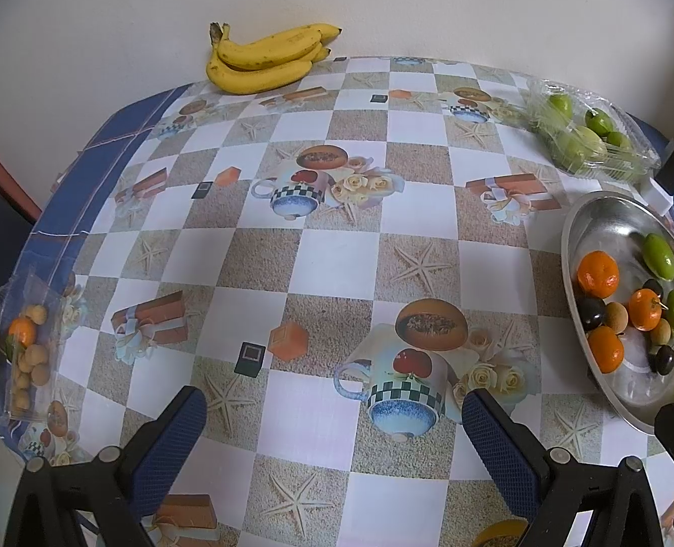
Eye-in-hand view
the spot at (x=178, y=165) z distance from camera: 34.8 cm.
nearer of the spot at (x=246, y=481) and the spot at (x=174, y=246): The spot at (x=246, y=481).
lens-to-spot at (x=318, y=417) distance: 19.3 cm.
